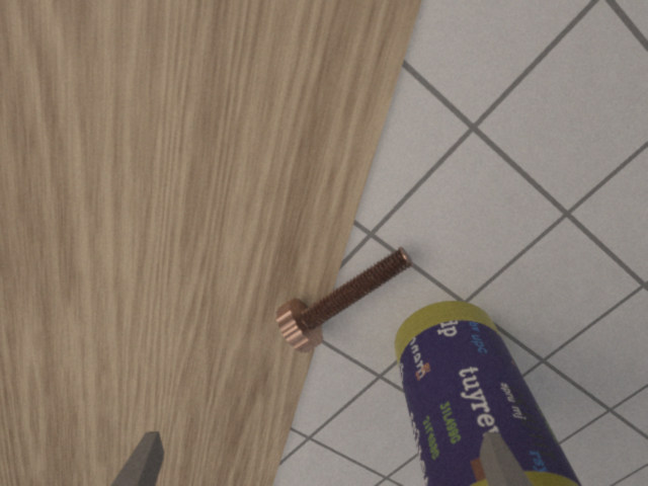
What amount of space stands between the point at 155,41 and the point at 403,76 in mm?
89

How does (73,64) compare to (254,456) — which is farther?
(254,456)

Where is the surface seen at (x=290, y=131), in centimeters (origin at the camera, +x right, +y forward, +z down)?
(-1.3, 18.0, -4.3)

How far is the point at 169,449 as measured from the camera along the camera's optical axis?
0.873 feet

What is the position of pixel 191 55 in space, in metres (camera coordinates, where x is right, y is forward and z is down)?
(-0.047, 0.166, -0.066)

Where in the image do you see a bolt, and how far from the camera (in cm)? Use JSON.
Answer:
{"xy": [308, 320], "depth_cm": 20.5}

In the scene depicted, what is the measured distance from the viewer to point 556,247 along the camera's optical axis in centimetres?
21.1

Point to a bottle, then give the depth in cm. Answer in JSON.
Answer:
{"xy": [471, 399], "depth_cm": 17.2}

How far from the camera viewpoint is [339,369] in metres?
0.24

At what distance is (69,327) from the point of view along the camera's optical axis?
223mm

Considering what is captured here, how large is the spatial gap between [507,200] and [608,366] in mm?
119

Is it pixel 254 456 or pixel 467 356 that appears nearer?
pixel 467 356

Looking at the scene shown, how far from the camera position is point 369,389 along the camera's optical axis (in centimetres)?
25.0

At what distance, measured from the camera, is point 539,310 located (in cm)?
22.8

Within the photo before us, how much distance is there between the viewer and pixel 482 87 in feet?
0.58

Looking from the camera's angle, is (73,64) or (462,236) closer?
(73,64)

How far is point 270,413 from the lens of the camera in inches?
10.02

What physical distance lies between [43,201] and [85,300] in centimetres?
4.9

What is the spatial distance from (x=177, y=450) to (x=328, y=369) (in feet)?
0.34
